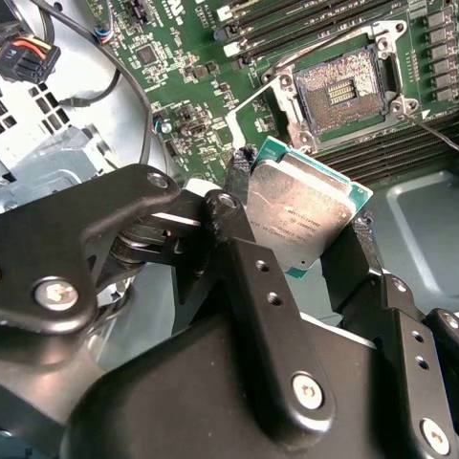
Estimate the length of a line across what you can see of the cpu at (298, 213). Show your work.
Actual size: about 3.9 cm
Edge pixels: (249, 187), (337, 235)
Size in pixels = sqrt((337 - 249)^2 + (235 - 187)^2) = 100 px
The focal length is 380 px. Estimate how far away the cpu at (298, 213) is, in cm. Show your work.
Depth = focal length * actual size / size in pixels = 380 * 3.9 / 100 = 14.8 cm
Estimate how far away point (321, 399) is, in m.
0.07
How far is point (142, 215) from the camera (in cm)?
10.0
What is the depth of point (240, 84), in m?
0.28
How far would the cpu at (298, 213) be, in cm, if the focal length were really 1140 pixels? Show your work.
Depth = focal length * actual size / size in pixels = 1140 * 3.9 / 100 = 44.5 cm
